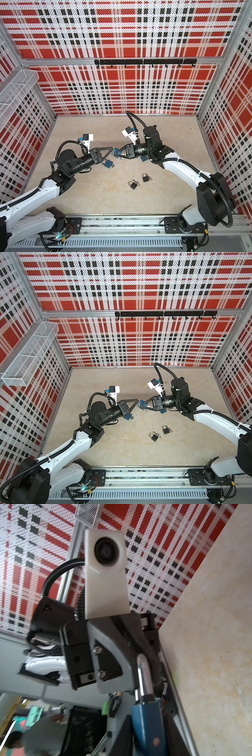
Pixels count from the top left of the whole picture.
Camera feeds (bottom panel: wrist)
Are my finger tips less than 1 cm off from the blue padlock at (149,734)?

no

